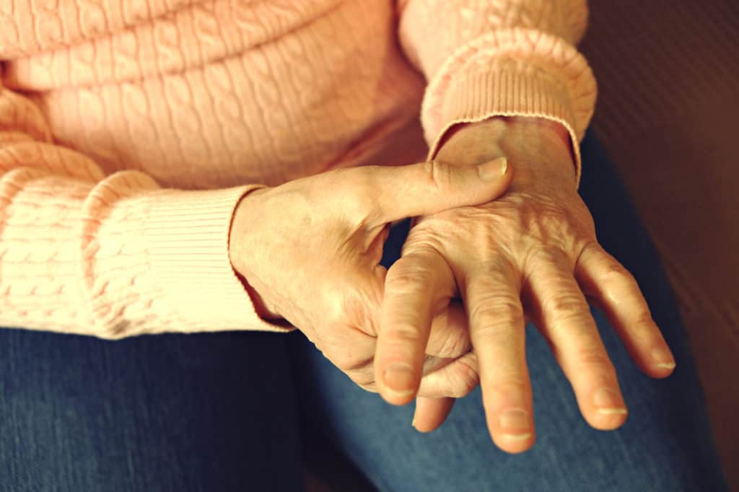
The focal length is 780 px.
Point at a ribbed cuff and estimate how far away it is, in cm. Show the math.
Location: (506, 102)
Endpoints: (443, 99), (571, 104)
Apparent size = √((571 - 443)² + (104 - 99)²) = 128 px
Physical size ≈ 7.0 cm
Distance from the camera = focal length × physical size / apparent size = 780 × 7.0 / 128 = 42.7 cm
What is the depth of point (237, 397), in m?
0.476
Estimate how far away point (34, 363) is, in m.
0.449
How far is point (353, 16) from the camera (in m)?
0.493
